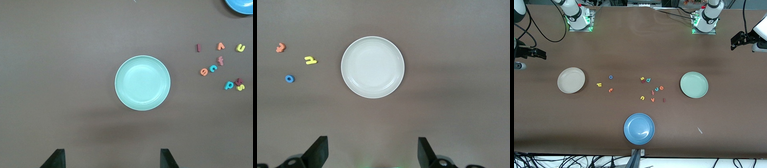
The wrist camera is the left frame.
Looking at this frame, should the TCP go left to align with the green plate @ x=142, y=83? no
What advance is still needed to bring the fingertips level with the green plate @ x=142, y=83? 43.2 centimeters
